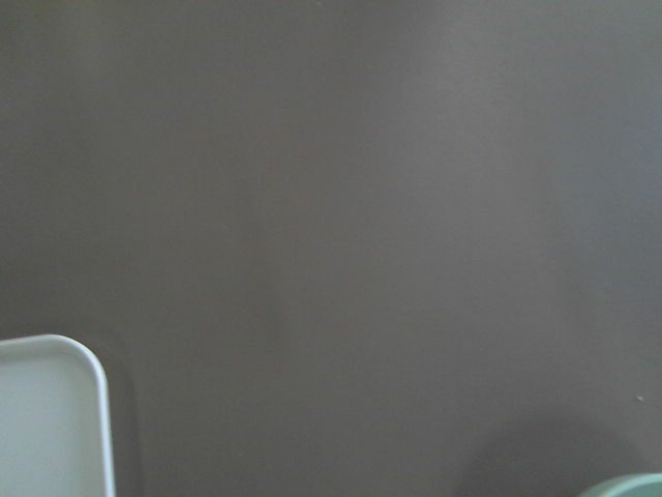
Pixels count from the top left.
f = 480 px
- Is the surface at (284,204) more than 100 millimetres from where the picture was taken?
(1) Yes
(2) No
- (1) Yes
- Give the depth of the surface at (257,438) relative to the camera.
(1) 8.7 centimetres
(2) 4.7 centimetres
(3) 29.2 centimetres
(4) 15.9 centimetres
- (3) 29.2 centimetres
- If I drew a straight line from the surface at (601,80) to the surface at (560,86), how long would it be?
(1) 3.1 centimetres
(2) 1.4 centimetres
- (1) 3.1 centimetres
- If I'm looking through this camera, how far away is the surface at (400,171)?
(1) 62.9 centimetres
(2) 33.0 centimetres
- (2) 33.0 centimetres
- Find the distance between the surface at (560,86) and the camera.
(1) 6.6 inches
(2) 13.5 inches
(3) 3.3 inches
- (2) 13.5 inches
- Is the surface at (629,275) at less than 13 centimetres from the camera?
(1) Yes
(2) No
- (2) No
